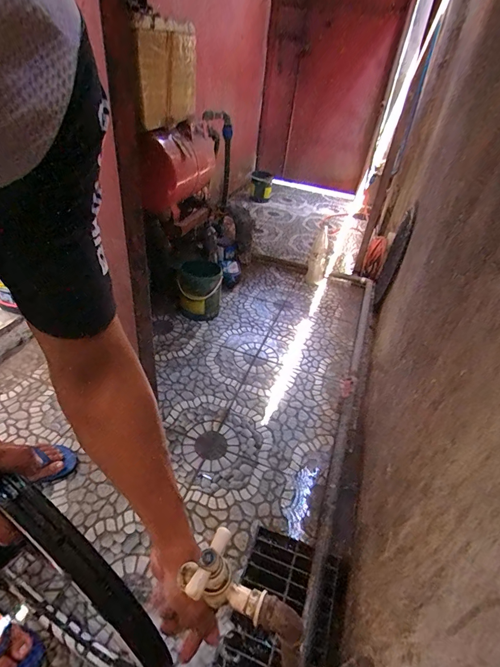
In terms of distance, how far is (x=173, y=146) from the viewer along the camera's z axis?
4.193 feet

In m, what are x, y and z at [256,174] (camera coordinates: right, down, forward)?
(0.049, -1.200, 2.651)

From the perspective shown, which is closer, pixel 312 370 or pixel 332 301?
pixel 312 370

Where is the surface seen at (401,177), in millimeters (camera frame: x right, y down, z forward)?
(787, -812, 1825)

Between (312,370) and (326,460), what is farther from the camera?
(312,370)

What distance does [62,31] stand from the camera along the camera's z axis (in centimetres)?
19.0

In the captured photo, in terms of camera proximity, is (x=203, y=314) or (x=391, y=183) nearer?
(x=203, y=314)

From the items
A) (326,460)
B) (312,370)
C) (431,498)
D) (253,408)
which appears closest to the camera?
(431,498)

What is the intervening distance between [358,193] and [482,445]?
2.583 meters

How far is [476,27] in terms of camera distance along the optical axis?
123.3cm

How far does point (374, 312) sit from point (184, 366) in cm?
85.8

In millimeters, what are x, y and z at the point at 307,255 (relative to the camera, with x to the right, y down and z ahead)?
(323, -438, 1978)

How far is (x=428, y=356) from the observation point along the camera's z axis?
673mm

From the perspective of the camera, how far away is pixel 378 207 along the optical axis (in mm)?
2213

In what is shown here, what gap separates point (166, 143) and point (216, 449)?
1071mm

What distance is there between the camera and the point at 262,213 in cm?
244.8

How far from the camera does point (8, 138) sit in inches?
7.77

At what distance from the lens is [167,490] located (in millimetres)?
396

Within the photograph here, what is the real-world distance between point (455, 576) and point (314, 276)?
4.779 ft

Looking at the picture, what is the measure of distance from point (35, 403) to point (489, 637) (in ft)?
3.769

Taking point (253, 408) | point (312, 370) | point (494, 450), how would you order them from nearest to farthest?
1. point (494, 450)
2. point (253, 408)
3. point (312, 370)

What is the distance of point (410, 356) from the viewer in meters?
0.831
